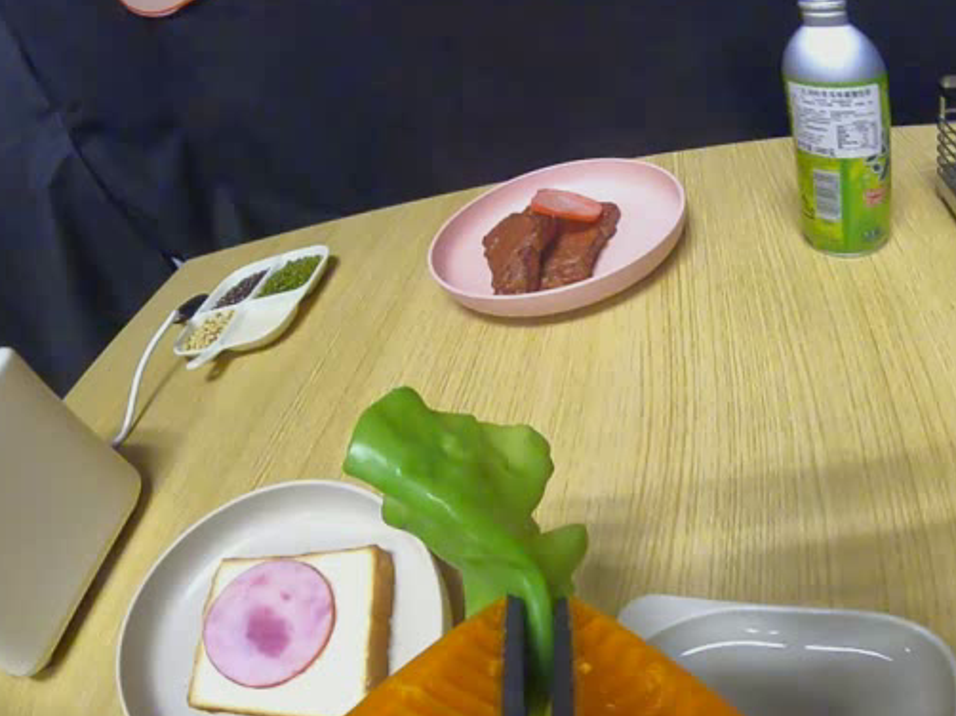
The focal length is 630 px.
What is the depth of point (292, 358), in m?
0.492
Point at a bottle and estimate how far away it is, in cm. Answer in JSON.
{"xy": [833, 65], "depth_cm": 27.9}
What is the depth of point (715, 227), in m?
0.443
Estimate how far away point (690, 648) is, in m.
0.211
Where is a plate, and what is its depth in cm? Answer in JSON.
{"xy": [638, 185], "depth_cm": 50.2}
